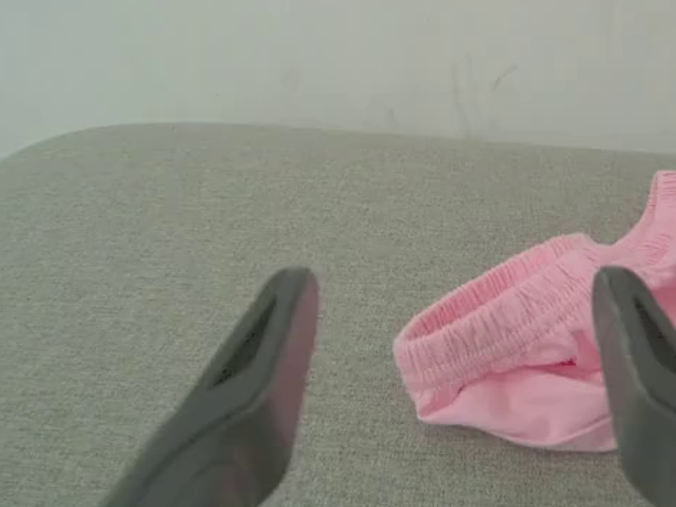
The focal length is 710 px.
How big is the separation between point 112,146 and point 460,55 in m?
0.269

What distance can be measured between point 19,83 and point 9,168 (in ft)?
0.844

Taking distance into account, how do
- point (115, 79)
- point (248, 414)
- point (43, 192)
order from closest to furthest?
point (248, 414) < point (43, 192) < point (115, 79)

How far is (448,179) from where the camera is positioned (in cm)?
39.6

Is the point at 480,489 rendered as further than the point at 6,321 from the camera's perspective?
No

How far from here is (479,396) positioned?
0.759 feet

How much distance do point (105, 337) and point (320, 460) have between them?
0.114 meters

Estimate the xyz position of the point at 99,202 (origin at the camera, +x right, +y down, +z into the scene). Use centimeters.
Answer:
(-12.6, -2.8, 41.5)

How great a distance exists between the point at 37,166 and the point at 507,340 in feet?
1.156

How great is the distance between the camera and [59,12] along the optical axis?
647 mm

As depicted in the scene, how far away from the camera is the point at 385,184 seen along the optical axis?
398 millimetres

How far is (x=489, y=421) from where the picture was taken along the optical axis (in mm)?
228

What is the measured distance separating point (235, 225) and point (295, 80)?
0.941ft

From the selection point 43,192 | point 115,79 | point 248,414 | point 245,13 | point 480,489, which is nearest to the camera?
point 248,414

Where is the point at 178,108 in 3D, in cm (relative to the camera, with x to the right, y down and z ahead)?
(-14.1, -13.2, 67.4)

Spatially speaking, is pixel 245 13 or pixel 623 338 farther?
pixel 245 13

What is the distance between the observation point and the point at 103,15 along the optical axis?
63.7 centimetres

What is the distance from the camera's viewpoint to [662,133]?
1.830ft

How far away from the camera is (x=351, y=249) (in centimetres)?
33.9

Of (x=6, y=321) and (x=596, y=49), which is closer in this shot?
(x=6, y=321)

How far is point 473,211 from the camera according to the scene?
14.24 inches

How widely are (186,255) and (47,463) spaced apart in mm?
115

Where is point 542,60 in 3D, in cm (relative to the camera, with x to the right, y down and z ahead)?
(16.2, -15.5, 55.0)
